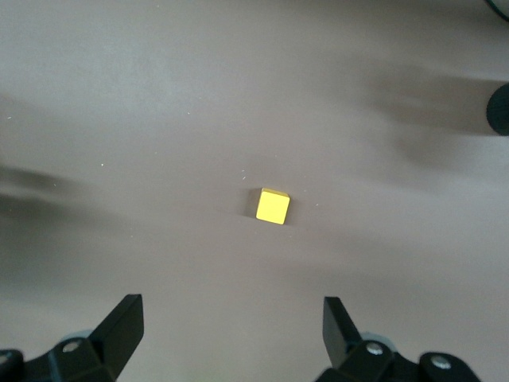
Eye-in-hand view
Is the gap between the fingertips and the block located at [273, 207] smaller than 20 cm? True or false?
false
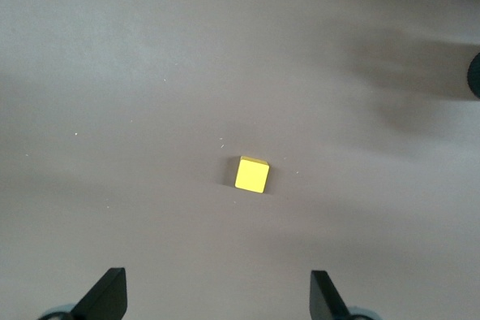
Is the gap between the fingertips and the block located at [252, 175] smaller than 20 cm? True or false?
false
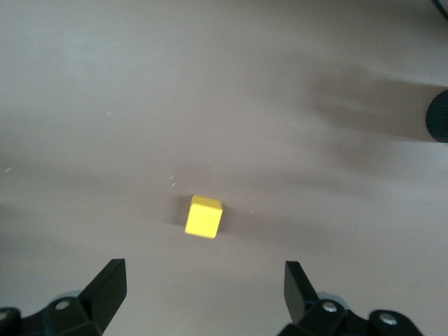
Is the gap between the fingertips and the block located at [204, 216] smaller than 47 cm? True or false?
true
